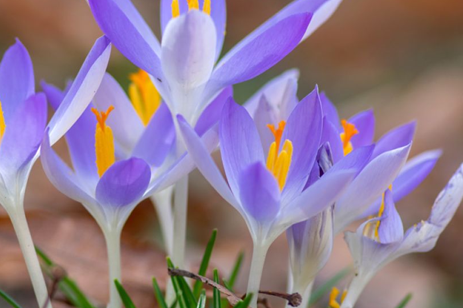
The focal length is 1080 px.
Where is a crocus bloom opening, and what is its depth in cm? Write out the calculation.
Pixel: (195, 29)
Opposite edges: (92, 10), (295, 45)
Apparent span = sqrt((295 - 92)**2 + (45 - 10)**2) = 206 px
Actual span ~ 3.8 cm
Distance = focal length * actual span / apparent span = 1080 * 3.8 / 206 = 19.9 cm
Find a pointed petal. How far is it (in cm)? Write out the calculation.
Pixel: (303, 143)
Opposite edges: (287, 202), (316, 86)
Apparent span = sqrt((316 - 287)**2 + (202 - 86)**2) = 120 px
Actual span ~ 2.1 cm
Distance = focal length * actual span / apparent span = 1080 * 2.1 / 120 = 18.9 cm
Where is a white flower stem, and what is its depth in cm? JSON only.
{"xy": [45, 306], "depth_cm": 19.7}
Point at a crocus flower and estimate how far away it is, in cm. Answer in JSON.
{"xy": [3, 147], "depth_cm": 19.2}
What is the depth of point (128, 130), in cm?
22.6
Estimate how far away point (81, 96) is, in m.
0.188
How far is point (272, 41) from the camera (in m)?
0.191
